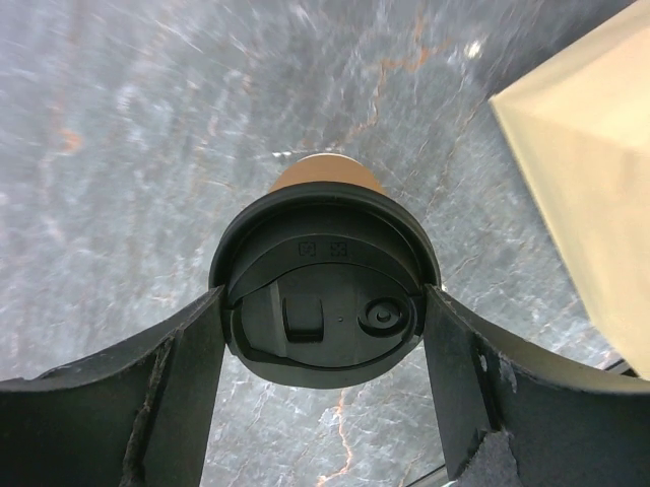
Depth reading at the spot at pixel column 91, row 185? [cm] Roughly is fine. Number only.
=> 31
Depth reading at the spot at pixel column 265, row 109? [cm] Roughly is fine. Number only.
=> 28
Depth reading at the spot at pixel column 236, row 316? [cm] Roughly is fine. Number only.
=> 14
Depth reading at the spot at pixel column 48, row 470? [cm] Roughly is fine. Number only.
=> 6
